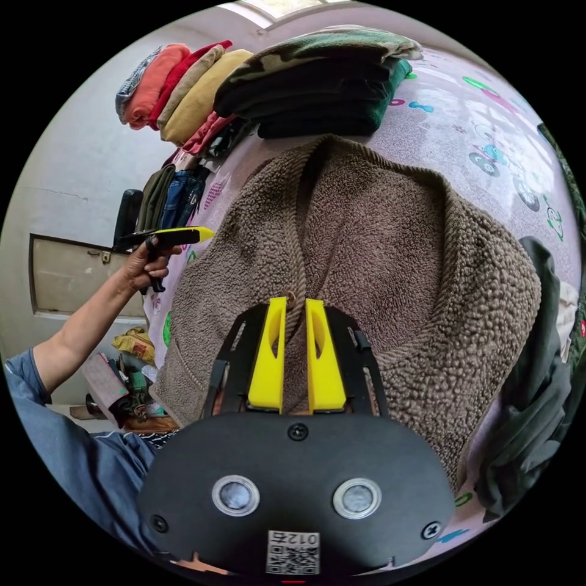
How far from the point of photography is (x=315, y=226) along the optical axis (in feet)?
0.675

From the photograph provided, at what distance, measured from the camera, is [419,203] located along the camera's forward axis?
145mm

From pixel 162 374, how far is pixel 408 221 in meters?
0.592

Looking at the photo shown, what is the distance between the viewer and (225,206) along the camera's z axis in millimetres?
349

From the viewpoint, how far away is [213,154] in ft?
1.228

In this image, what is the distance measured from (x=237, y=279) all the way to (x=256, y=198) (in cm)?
12.6

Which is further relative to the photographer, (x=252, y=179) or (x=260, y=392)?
(x=252, y=179)

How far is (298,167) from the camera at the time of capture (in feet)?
0.628

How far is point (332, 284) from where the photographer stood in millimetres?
186

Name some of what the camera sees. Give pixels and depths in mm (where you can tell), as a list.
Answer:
- dark green garment (530, 397)
- brown vest (391, 256): 161 mm
- camouflage fleece (317, 49)

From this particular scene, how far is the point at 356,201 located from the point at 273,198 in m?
0.114

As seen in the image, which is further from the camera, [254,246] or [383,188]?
[254,246]

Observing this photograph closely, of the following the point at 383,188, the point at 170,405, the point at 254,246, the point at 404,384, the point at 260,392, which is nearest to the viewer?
the point at 260,392

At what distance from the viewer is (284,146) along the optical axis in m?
0.274

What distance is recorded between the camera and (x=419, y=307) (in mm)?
145

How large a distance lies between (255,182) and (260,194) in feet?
0.079

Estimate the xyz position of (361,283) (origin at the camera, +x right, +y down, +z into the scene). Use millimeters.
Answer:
(69, -18, 173)

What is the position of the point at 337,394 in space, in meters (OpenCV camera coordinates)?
(0.017, 0.037, 0.062)
